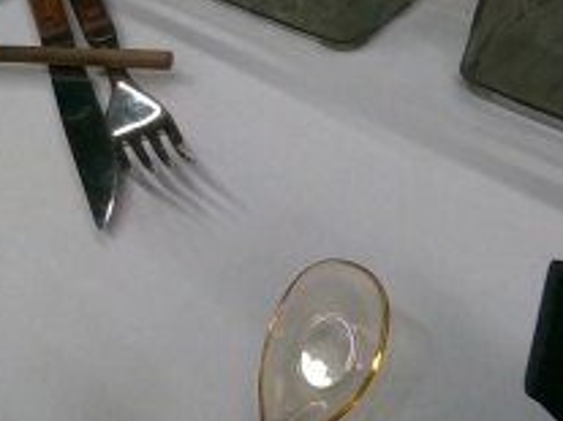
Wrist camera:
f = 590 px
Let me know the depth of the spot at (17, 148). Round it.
20 cm
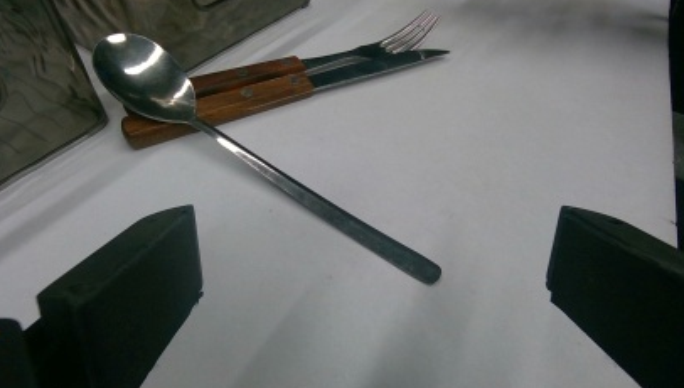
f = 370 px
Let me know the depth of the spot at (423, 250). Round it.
15 cm
